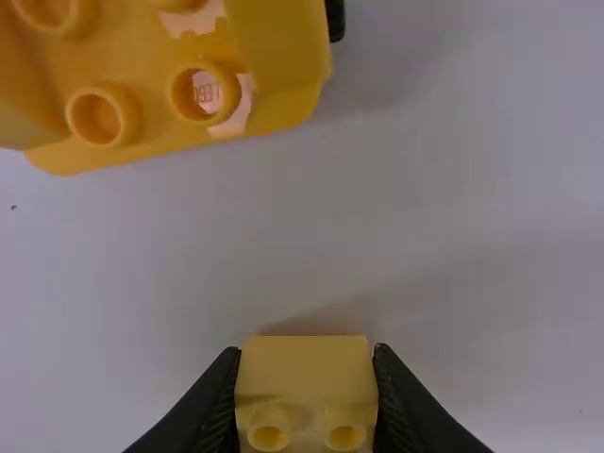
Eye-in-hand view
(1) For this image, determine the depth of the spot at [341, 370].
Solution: 8.3cm
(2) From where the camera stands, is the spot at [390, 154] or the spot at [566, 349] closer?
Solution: The spot at [390, 154]
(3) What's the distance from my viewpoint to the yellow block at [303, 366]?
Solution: 8.4cm
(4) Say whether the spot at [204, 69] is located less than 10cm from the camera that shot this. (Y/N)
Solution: Y
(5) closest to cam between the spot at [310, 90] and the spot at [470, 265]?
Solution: The spot at [310, 90]
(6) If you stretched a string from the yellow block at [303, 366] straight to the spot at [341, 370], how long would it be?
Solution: 0.9cm
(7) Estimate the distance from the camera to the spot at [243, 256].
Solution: 9.0cm
